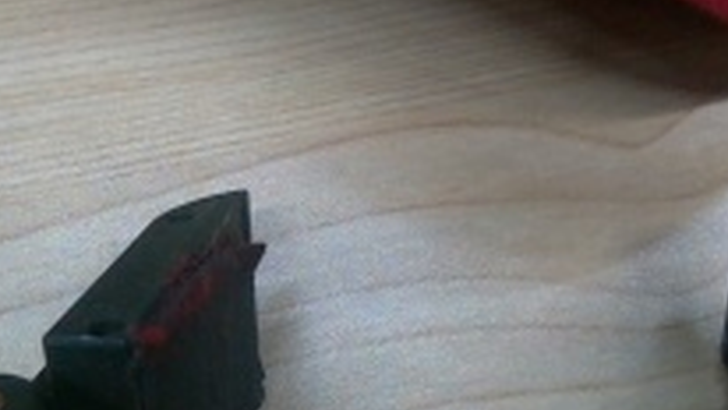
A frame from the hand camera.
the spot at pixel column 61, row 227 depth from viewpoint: 11.6 centimeters
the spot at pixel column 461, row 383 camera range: 10.1 centimeters
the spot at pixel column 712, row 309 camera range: 10.3 centimeters
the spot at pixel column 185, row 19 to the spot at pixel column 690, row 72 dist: 8.5 centimeters
